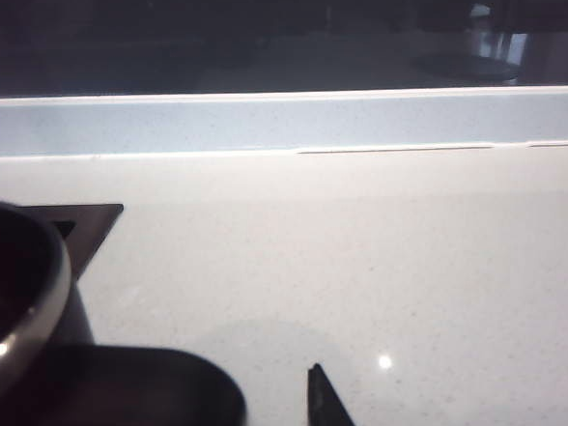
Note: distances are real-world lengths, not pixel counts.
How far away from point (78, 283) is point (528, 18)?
44.1 centimetres

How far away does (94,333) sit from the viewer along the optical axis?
0.223 meters

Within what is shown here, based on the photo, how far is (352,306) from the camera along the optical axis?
234 millimetres

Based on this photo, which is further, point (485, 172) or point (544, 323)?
point (485, 172)

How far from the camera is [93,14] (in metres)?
0.398

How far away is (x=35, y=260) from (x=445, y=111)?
1.299 ft

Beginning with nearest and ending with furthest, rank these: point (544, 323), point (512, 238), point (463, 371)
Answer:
point (463, 371), point (544, 323), point (512, 238)

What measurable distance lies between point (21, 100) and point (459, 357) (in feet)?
1.385

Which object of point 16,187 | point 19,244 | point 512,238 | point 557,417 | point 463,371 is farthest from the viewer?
point 16,187

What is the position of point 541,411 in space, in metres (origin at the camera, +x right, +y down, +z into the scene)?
(0.104, 0.081, 0.176)

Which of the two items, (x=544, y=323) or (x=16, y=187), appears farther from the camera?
(x=16, y=187)

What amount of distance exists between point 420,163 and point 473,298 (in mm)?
189

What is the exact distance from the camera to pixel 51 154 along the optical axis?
1.422 feet

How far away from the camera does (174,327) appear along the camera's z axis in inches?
8.85

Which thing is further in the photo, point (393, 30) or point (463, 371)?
point (393, 30)

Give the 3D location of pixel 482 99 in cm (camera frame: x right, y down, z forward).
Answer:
(19.1, -11.0, 41.8)

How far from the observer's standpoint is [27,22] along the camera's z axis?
0.399 metres

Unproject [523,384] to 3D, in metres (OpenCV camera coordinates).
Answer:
(0.103, 0.074, 0.187)

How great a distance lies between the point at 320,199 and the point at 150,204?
132 mm

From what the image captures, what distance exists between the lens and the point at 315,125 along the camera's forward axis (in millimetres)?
425

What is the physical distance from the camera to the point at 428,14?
40.5cm

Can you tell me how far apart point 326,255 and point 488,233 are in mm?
113

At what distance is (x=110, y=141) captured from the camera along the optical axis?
0.428 metres
